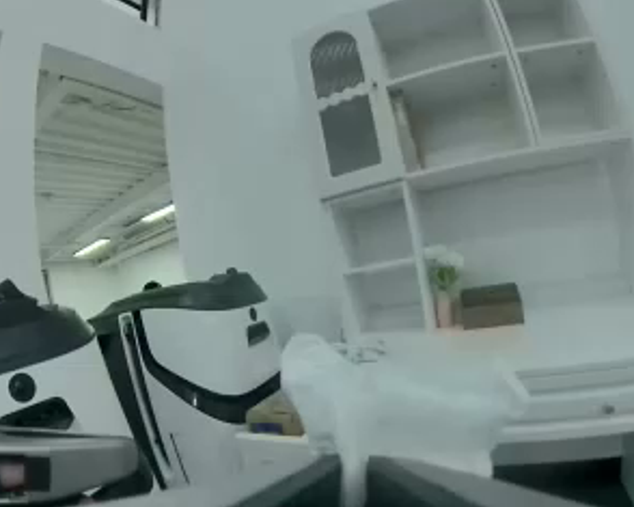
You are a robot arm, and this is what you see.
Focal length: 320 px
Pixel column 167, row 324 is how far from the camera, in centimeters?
99.3 cm
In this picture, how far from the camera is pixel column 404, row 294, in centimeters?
122.4 cm
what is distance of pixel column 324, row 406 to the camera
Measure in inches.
4.4 in
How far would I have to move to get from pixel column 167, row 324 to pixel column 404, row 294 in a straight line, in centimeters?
85.1 cm
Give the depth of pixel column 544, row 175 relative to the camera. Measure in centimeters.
98.0 cm
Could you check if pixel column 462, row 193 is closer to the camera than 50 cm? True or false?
false
